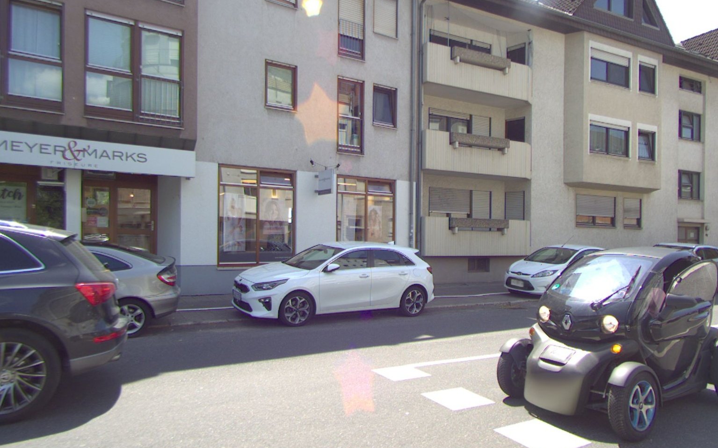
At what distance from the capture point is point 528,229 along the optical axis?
17656 mm

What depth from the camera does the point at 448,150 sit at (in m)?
15.6

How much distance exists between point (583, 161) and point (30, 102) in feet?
58.5

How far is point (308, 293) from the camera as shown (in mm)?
8411

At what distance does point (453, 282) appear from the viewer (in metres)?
15.4

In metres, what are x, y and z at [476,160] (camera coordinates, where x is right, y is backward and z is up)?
(4.09, -16.12, 2.13)

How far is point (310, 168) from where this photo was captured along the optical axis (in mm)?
13290

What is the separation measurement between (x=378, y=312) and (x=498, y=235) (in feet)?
27.4

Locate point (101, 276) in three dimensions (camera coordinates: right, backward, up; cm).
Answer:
(-228, -404, -45)

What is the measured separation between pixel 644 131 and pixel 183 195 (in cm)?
1938

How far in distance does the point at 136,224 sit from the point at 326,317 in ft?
28.4

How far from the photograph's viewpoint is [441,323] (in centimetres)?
847

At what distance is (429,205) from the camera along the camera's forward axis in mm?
16917

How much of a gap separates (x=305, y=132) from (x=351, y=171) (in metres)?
1.84

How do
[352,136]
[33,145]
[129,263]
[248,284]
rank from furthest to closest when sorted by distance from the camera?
1. [352,136]
2. [33,145]
3. [248,284]
4. [129,263]

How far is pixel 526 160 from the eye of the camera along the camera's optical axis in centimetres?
1756

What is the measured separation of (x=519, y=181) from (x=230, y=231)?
11.3 metres

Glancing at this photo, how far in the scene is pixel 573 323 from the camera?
152 inches

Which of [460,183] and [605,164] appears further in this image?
[605,164]

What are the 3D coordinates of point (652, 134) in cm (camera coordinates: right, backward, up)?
(1278, -2027, 375)

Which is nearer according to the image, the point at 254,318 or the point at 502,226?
the point at 254,318

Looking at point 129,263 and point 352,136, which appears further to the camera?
point 352,136

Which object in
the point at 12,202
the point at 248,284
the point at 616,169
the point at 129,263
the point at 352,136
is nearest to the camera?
the point at 129,263
